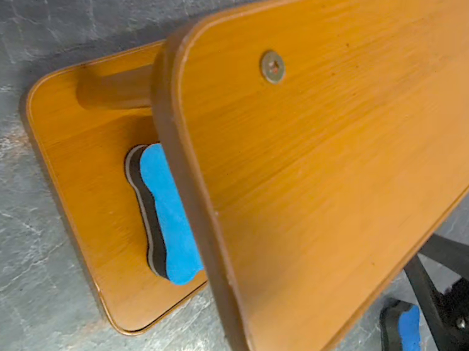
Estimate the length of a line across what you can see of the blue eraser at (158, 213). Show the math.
True size ~ 7.1 cm
Edge pixels: (136, 147), (183, 285)
Size in pixels = sqrt((183 - 136)**2 + (285 - 147)**2) = 146 px
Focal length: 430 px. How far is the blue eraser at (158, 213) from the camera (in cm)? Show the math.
Distance = focal length * true size / size in pixels = 430 * 7.1 / 146 = 20.9 cm
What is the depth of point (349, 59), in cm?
13.0
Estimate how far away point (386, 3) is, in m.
0.143
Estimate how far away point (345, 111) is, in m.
0.129
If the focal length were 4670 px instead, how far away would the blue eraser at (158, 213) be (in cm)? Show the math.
Distance = focal length * true size / size in pixels = 4670 * 7.1 / 146 = 227.1 cm
